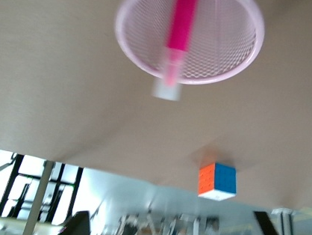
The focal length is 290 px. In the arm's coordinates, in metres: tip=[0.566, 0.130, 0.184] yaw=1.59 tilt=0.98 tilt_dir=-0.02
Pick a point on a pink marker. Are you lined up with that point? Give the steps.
Pink marker: at (183, 9)
Spot straight below the gripper: (183, 79)
Gap right in the image ≈ 0.000 m
Gap up in the image ≈ 0.037 m
Image right, in the arm's axes = (cos(yaw), sin(yaw)) = (cos(1.59), sin(1.59)) = (-0.019, 1.000)
Image up, in the arm's axes = (-sin(yaw), cos(yaw)) = (-1.000, -0.019)
Move = gap right × image right + gap up × image up = 0.000 × (-0.019, 1.000) + 0.037 × (-1.000, -0.019) = (-0.037, -0.001) m
Target = tip + move = (0.566, 0.130) + (-0.037, -0.001) = (0.529, 0.129) m
Distance to move = √((-0.037)² + (-0.001)²) = 0.037 m
Lined up (within 0.02 m)? 0.037 ≥ 0.02, so no
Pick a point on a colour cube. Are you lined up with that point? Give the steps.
Colour cube: at (217, 181)
Spot straight below the gripper: (183, 79)
Gap right in the image ≈ 0.052 m
Gap up in the image ≈ -0.406 m
Image right, in the arm's axes = (cos(yaw), sin(yaw)) = (cos(1.59), sin(1.59)) = (-0.019, 1.000)
Image up, in the arm's axes = (-sin(yaw), cos(yaw)) = (-1.000, -0.019)
Move = gap right × image right + gap up × image up = 0.052 × (-0.019, 1.000) + (-0.406) × (-1.000, -0.019) = (0.405, 0.060) m
Target = tip + move = (0.566, 0.130) + (0.405, 0.060) = (0.971, 0.190) m
Distance to move = √(0.405² + 0.060²) = 0.409 m
Lined up (within 0.02 m)? 0.409 ≥ 0.02, so no
